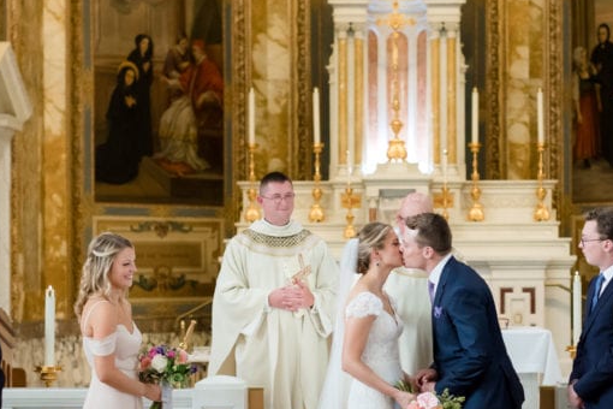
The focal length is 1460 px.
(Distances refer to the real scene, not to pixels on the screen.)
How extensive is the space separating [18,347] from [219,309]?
500 centimetres

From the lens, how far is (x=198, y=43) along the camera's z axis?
15.5m

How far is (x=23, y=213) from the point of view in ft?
44.3

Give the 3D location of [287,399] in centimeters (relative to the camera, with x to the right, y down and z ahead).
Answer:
(-11, 110, 820)

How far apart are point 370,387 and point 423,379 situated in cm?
31

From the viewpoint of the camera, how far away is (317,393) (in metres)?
8.19

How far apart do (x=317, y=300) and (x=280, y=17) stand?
26.6 feet

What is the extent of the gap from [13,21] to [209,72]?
281 centimetres

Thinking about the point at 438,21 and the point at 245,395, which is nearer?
the point at 245,395

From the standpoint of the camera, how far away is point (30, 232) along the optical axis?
1380 cm

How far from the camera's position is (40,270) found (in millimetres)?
14065

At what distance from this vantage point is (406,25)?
574 inches

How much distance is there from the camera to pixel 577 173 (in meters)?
15.3

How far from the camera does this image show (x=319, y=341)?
27.3ft

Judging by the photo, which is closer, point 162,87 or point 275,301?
point 275,301

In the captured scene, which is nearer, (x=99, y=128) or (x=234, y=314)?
(x=234, y=314)

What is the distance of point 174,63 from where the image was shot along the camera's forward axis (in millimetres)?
15295

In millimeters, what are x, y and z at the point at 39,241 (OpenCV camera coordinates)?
(-2548, 354, 14055)

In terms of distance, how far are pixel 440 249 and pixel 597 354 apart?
2.94 ft

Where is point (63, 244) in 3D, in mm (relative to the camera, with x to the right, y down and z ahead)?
(-2353, 394, 14245)

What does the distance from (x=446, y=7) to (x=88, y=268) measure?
8.48 m
